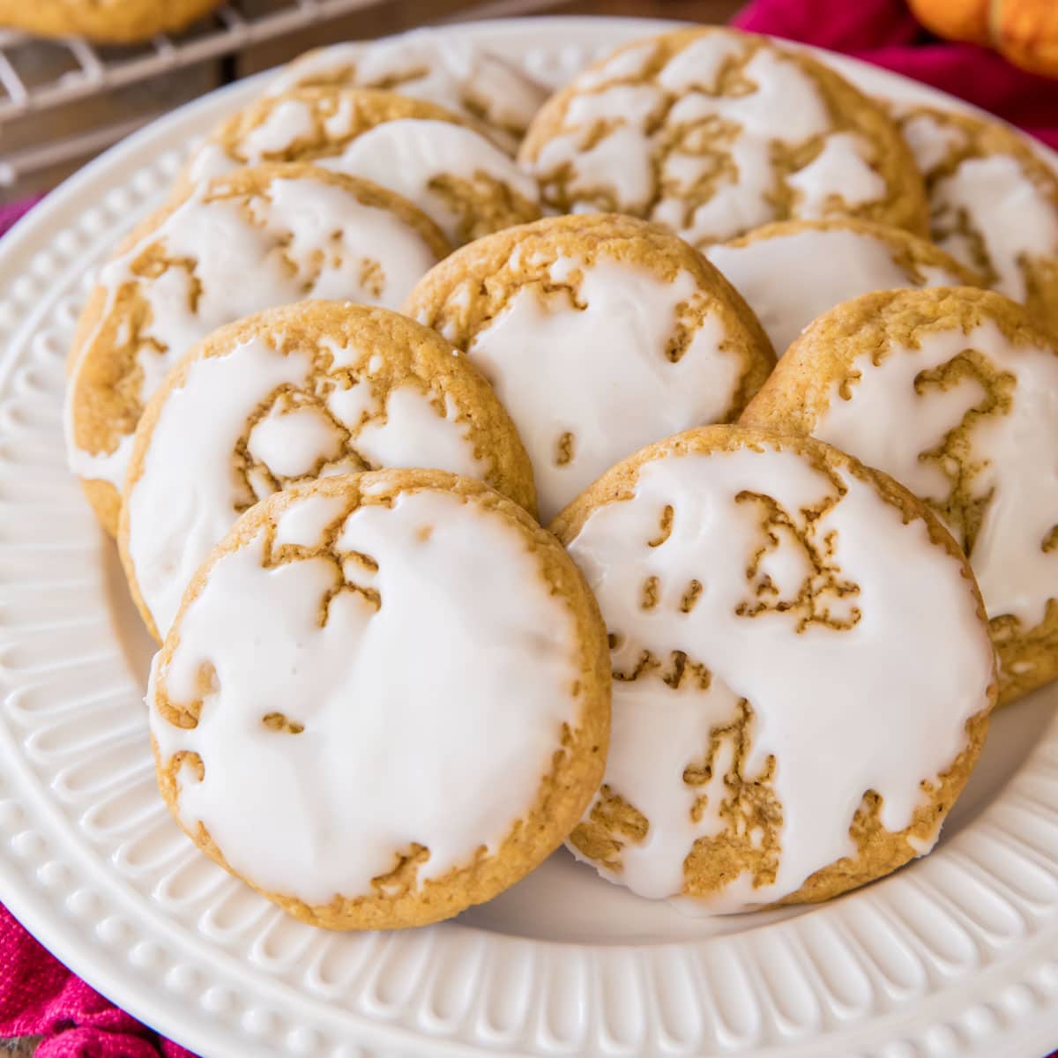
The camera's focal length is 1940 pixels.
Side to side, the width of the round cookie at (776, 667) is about 2.6 inches.
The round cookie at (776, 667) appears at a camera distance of 10.7 inches.
